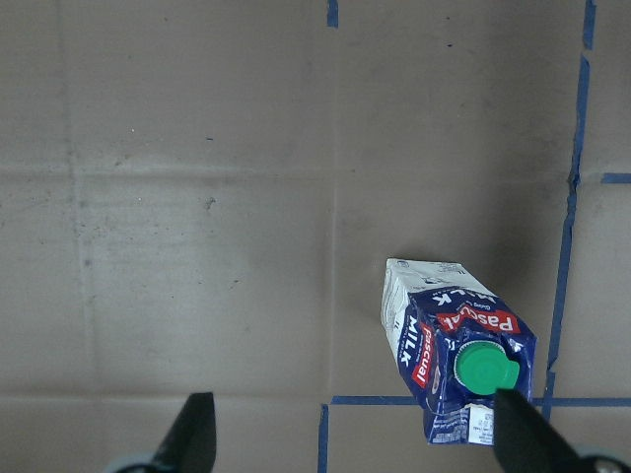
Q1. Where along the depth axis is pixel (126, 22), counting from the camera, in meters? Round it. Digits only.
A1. 0.41

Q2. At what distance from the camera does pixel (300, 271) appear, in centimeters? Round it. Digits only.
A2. 46

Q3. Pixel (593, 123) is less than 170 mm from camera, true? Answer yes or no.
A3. no

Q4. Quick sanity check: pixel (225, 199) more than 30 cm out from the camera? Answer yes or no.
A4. yes

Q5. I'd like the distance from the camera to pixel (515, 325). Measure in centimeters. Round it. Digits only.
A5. 29

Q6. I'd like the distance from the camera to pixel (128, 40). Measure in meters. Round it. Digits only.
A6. 0.42

